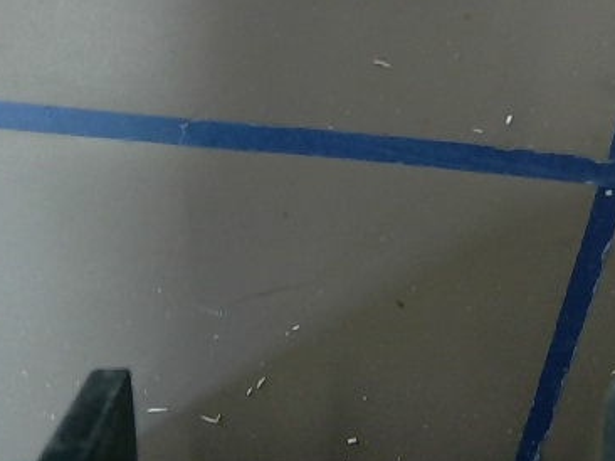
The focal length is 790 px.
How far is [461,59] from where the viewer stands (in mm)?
236

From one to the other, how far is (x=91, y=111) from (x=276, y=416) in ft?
0.46

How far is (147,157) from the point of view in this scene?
259mm

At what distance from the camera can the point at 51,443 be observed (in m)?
0.12

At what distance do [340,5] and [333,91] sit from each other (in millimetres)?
27

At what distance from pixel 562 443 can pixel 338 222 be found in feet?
0.44

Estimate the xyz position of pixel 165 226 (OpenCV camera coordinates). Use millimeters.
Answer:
(-49, -2, 273)

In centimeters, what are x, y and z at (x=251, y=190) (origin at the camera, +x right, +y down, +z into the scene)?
(-1.9, -1.3, 26.3)

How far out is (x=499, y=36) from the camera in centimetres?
23.2

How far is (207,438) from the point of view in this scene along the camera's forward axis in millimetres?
325

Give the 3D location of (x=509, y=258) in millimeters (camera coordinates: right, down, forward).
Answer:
(70, 9, 272)

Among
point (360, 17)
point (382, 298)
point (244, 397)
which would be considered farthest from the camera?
point (244, 397)

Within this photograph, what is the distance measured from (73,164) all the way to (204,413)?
116 mm

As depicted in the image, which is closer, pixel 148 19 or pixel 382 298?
pixel 148 19

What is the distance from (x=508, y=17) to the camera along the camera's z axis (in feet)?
0.75

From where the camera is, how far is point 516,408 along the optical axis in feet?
1.01

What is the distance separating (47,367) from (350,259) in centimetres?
12.8

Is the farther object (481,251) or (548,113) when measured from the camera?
(481,251)

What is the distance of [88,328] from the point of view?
298mm

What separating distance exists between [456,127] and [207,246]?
9.5 cm

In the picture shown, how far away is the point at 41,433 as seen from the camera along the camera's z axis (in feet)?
1.07

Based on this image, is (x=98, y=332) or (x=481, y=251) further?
(x=98, y=332)

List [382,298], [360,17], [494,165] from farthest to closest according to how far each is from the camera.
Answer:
[382,298]
[494,165]
[360,17]
